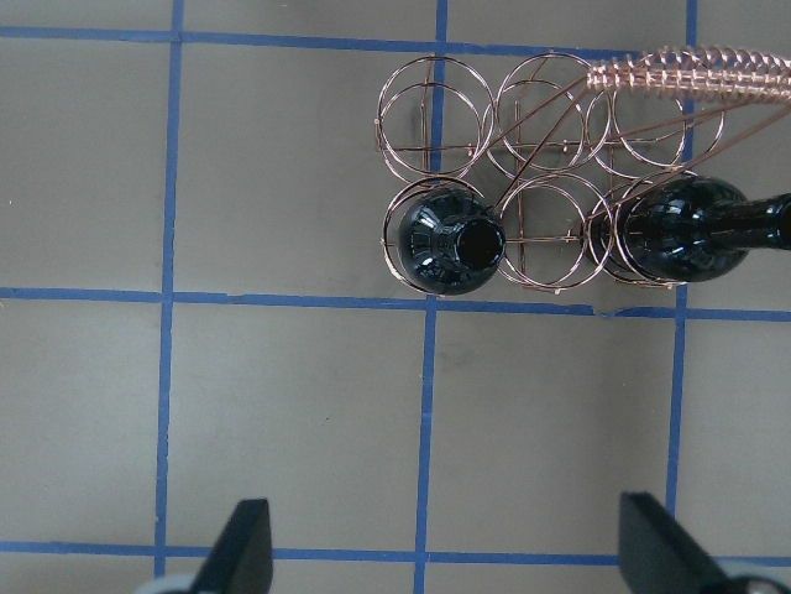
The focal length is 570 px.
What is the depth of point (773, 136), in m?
0.540
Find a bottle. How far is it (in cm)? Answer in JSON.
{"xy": [451, 238], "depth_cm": 28.9}
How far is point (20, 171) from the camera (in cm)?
52.0
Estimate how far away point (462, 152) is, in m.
0.531
